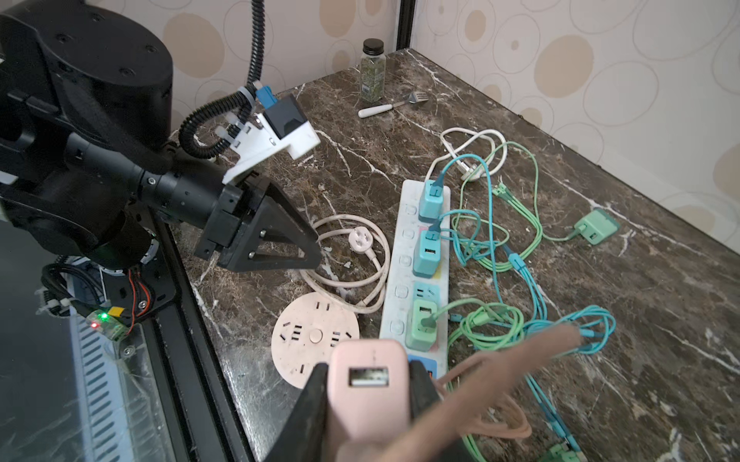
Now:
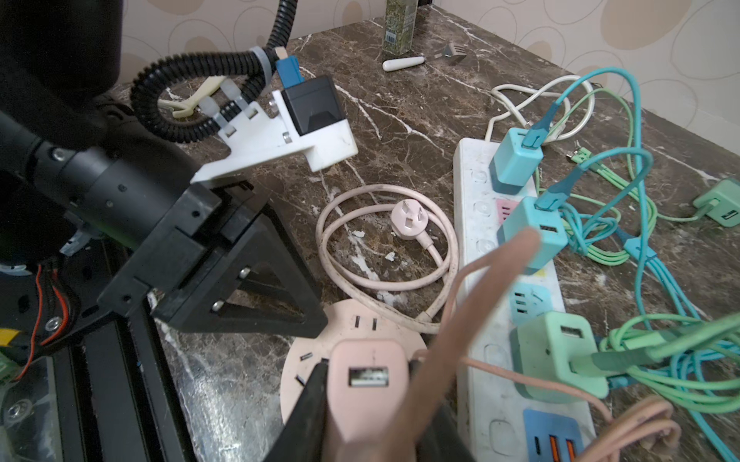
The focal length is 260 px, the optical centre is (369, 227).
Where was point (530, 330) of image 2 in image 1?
[411, 310]
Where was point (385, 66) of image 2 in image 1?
[360, 114]
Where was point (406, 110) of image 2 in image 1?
[372, 152]
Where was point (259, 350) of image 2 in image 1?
[260, 322]
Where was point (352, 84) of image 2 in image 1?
[333, 130]
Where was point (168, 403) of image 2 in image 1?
[208, 350]
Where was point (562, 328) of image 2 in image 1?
[420, 308]
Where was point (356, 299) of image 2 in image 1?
[318, 292]
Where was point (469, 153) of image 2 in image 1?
[407, 192]
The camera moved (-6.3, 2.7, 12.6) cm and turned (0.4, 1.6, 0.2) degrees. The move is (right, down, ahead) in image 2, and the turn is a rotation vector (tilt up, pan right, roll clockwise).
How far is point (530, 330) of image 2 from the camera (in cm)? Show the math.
Match in image 1: (411, 310)
Lens distortion: small
Corrected for the turn = (411, 310) rotated by (-0.4, -1.6, -0.2) degrees = (404, 312)
Parallax in x = 404 - 530 = -126 px
Pixels from centre = 404 - 369 = 35 px
Depth = (focal length * move right - pixels from centre * move ahead) / parallax = (260 * (-6.3) - 35 * 12.6) / (-126) = (-1638 - 441) / (-126) = -2079 / (-126) = 16.5 cm
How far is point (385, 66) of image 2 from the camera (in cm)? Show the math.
Match in image 1: (360, 114)
Lens distortion: small, but non-square pixels can throw off triangulation
Depth ~ 43.1 cm
